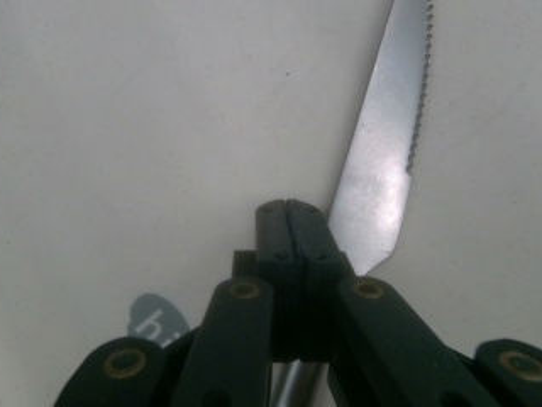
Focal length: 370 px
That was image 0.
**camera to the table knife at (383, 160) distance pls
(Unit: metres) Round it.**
roughly 0.11 metres

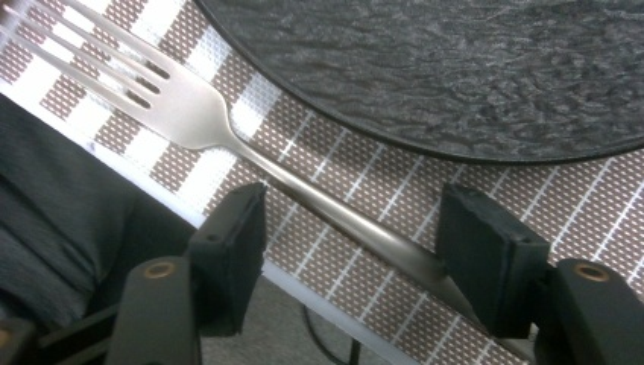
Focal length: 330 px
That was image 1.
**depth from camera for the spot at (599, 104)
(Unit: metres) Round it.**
roughly 0.09 metres

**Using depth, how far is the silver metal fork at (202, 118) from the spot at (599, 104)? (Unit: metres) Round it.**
roughly 0.12 metres

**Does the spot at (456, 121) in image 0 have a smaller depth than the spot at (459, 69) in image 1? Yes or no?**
no

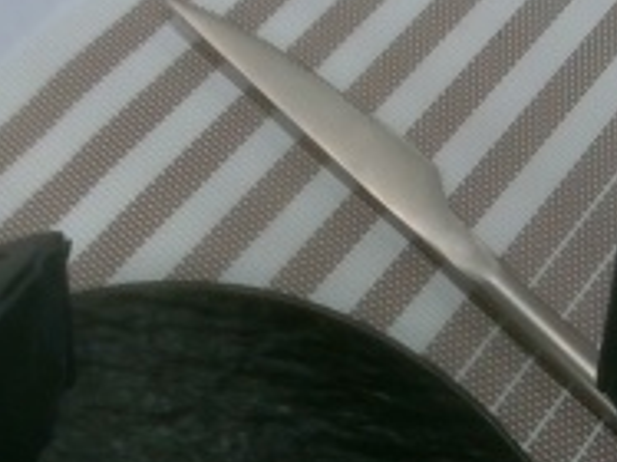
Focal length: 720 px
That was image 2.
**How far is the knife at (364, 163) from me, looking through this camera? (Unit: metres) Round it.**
roughly 0.22 metres

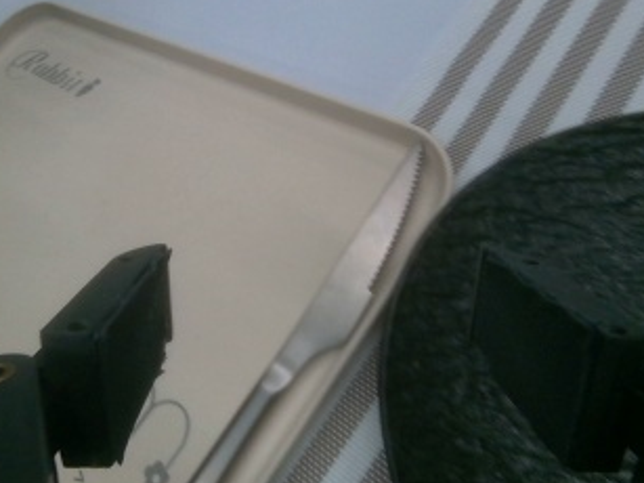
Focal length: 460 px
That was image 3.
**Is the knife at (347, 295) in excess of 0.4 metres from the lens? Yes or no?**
no

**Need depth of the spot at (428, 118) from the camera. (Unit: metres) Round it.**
roughly 0.23 metres

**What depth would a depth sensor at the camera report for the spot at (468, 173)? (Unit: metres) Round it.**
roughly 0.21 metres

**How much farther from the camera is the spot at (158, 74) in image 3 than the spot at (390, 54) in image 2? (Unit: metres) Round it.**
0.05 metres

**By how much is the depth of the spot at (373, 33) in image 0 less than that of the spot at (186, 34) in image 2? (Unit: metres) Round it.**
0.11 metres

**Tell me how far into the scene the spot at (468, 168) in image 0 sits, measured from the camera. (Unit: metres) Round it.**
roughly 0.11 metres

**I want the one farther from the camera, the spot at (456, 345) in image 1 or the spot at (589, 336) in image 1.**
the spot at (456, 345) in image 1

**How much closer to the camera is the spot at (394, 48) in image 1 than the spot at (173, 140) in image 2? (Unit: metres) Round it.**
0.12 metres

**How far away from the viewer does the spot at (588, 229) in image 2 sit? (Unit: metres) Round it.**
roughly 0.23 metres

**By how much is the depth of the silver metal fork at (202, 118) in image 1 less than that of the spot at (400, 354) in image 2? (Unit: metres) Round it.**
0.07 metres

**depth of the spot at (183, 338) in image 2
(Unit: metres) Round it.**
roughly 0.18 metres

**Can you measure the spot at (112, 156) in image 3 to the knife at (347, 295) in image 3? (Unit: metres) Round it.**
roughly 0.17 metres

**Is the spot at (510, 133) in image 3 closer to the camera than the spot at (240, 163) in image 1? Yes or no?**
no

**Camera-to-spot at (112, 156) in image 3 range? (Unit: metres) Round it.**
roughly 0.26 metres

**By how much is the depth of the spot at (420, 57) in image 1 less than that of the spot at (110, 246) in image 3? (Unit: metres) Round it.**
0.14 metres

